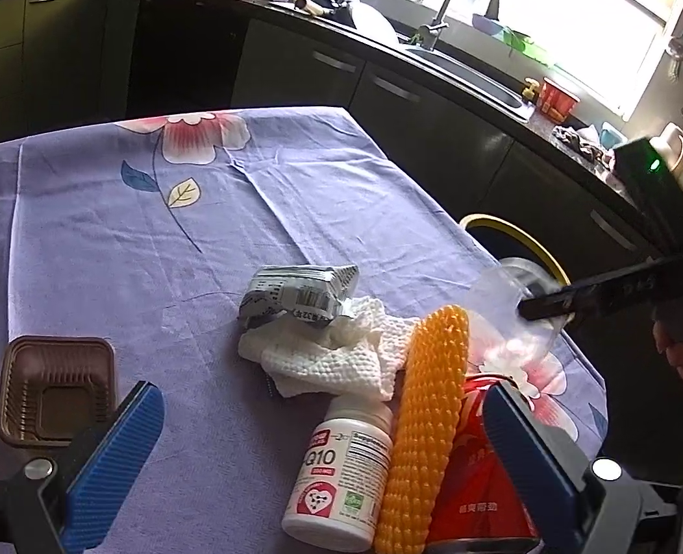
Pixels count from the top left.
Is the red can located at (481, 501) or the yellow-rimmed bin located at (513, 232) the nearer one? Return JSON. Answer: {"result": "red can"}
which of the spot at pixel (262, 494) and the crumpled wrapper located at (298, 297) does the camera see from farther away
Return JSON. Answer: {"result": "crumpled wrapper located at (298, 297)"}
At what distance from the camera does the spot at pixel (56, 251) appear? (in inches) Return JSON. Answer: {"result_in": 10.0}
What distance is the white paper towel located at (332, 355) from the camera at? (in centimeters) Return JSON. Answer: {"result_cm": 23.3}
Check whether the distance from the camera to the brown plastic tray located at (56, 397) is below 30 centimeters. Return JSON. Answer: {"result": true}
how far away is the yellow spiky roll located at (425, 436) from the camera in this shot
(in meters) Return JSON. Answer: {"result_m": 0.185}
